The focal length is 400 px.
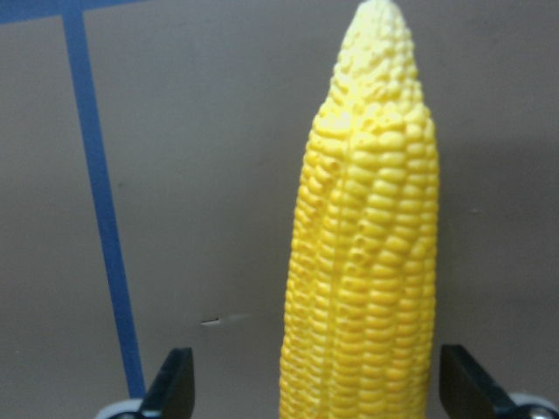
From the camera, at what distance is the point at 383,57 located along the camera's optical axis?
104mm

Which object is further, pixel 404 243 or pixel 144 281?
pixel 144 281

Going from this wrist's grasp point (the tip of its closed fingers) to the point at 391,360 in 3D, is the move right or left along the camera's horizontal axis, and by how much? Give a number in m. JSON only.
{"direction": "right", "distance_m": 0.019}

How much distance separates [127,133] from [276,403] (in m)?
0.136

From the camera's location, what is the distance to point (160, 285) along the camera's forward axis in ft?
0.600

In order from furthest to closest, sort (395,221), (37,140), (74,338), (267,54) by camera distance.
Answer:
(74,338) → (37,140) → (267,54) → (395,221)

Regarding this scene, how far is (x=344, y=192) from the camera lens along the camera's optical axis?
10.9 centimetres

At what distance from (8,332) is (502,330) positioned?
0.237 metres

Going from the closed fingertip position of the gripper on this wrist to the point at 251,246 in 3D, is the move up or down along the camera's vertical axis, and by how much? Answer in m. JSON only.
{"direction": "up", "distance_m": 0.043}

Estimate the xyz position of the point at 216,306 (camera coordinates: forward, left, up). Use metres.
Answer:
(0.179, 0.030, -0.043)

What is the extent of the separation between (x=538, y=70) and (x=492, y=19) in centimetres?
2.2

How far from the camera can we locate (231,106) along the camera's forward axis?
0.510 ft

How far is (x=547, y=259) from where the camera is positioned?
0.142 metres

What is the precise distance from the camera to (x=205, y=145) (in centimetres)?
16.2

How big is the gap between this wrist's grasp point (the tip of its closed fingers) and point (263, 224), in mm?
56

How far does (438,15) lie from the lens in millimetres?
132

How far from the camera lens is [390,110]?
10.4cm

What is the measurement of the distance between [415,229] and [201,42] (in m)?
0.105

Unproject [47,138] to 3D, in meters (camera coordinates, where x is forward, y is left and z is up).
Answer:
(0.178, 0.104, 0.031)

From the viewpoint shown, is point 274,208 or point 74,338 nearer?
point 274,208

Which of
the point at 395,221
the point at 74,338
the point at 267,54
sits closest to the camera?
the point at 395,221

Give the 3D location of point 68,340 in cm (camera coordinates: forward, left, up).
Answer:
(20.4, 10.9, -6.7)

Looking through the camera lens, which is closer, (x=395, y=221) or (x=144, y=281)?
(x=395, y=221)

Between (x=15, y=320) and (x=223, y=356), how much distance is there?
0.115 m

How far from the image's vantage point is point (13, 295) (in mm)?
205

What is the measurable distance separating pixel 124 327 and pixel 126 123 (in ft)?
0.317

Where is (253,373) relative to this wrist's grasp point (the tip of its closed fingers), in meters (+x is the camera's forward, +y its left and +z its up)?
(0.022, 0.025, -0.016)
